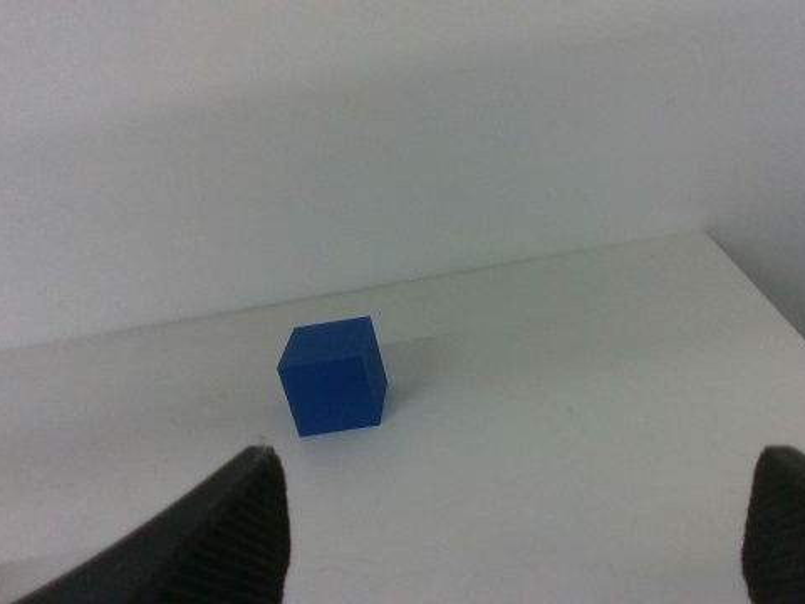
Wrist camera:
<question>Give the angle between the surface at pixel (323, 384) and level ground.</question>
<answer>84 degrees</answer>
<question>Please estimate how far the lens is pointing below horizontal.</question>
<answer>25 degrees</answer>
